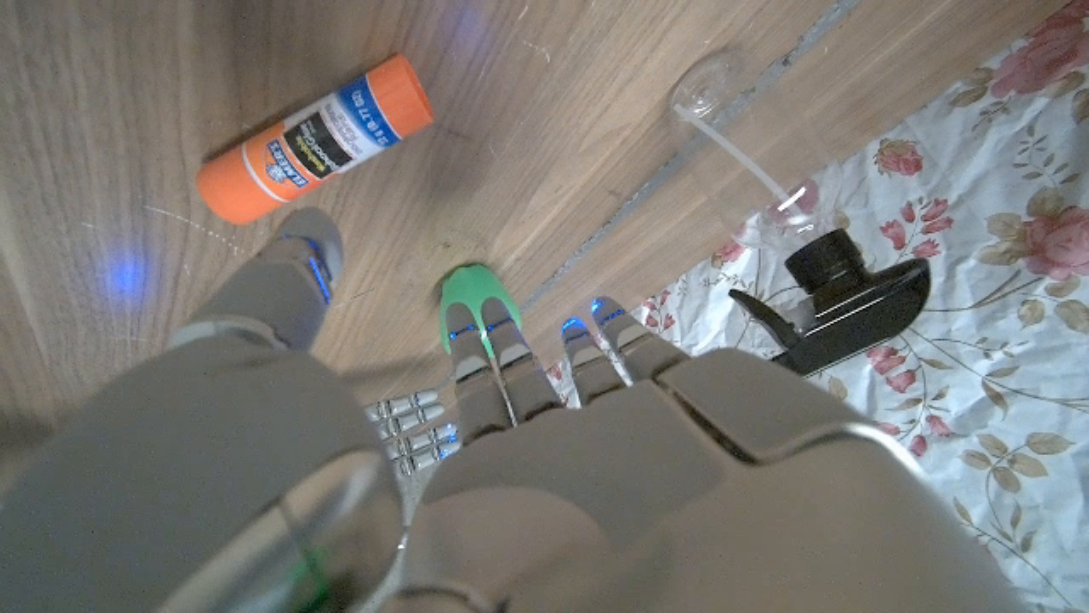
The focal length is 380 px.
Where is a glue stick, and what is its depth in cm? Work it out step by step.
Location: (358, 121)
Edge pixels: (209, 205), (419, 86)
Size in the image = √((419 - 209)² + (205 - 86)²) = 241 px
Physical size ≈ 10.9 cm
Distance from the camera = focal length × physical size / size in the image = 380 × 10.9 / 241 = 17.2 cm
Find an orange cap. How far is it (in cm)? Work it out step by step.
Location: (399, 94)
Edge pixels: (379, 106), (420, 85)
Size in the image = √((420 - 379)² + (106 - 85)²) = 46 px
Physical size ≈ 1.9 cm
Distance from the camera = focal length × physical size / size in the image = 380 × 1.9 / 46 = 15.7 cm
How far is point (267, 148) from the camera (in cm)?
16.3
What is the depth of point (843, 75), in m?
0.30
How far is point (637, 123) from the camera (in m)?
0.26
